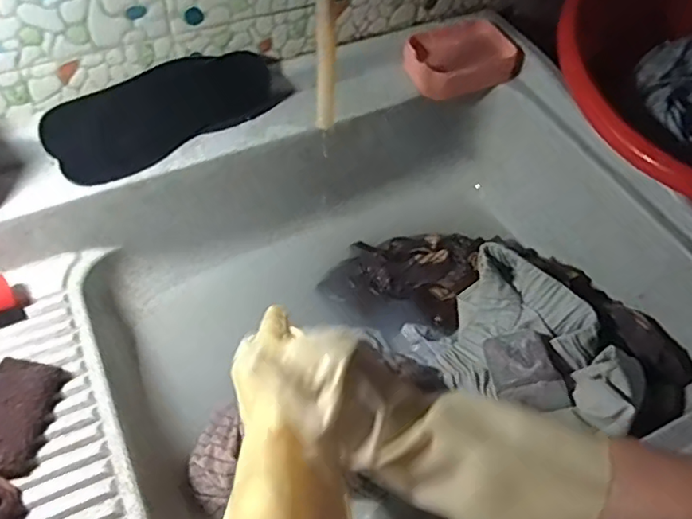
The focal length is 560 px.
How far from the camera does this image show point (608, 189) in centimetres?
62.9

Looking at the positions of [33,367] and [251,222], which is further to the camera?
[251,222]

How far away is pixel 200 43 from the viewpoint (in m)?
0.610

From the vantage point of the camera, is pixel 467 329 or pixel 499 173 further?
pixel 499 173

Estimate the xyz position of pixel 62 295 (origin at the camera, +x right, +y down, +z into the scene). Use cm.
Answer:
(-29.1, 3.9, 56.5)

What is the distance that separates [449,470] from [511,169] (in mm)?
472

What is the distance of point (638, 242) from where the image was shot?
609 millimetres

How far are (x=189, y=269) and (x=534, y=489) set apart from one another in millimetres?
484

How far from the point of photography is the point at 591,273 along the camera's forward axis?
2.213ft

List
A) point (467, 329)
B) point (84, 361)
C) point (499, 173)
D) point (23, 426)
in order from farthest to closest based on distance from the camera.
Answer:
point (499, 173) > point (467, 329) > point (84, 361) > point (23, 426)

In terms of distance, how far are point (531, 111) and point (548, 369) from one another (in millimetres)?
317

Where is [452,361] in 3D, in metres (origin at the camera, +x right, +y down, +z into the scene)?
(0.116, 0.113, 0.600)

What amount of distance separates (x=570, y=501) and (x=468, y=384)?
0.775 feet

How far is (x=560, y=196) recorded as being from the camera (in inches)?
27.01

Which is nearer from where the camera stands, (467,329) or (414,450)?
(414,450)

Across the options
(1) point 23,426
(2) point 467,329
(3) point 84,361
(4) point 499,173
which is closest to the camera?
(1) point 23,426

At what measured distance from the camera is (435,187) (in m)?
0.796

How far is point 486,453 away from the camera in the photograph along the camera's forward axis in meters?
0.355

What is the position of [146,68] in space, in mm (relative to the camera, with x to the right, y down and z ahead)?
(-208, -196, 597)

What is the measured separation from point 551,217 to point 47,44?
579 mm

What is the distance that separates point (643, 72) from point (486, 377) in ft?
1.420

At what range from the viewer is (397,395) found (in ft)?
1.252

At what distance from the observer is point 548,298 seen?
61.0 cm
